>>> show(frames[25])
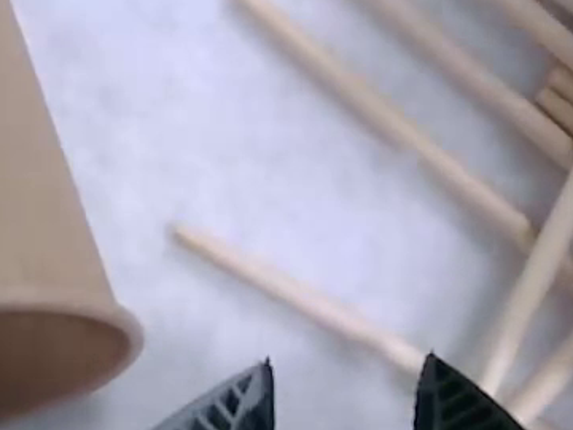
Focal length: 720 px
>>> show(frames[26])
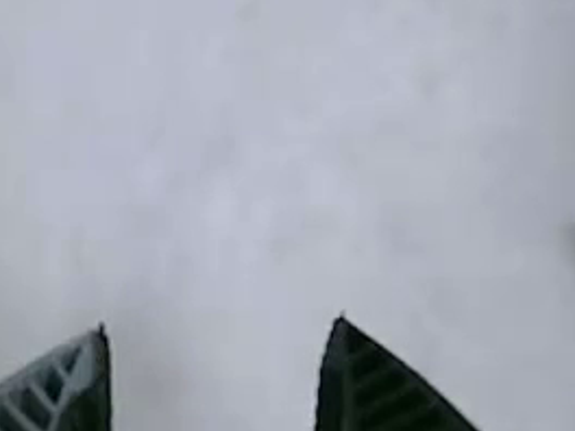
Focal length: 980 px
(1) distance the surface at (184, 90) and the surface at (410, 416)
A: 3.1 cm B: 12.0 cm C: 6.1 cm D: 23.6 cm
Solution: B
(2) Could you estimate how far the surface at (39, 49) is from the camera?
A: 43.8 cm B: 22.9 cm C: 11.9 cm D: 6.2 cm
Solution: B
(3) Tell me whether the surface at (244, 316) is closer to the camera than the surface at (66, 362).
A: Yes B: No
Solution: B
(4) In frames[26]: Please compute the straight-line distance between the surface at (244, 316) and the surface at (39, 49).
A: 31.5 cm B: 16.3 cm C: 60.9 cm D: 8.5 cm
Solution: D
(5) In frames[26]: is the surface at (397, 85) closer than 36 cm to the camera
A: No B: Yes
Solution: B
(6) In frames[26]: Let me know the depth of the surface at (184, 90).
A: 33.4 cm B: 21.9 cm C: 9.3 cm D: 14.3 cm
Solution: B
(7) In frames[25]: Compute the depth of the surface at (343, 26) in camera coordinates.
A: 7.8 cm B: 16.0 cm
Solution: B
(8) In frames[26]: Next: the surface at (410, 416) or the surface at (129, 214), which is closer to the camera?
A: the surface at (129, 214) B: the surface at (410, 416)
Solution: B
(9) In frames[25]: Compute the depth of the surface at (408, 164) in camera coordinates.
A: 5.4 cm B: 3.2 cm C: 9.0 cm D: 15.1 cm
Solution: D
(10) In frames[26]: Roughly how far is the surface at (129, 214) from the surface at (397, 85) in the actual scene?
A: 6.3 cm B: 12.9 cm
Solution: A
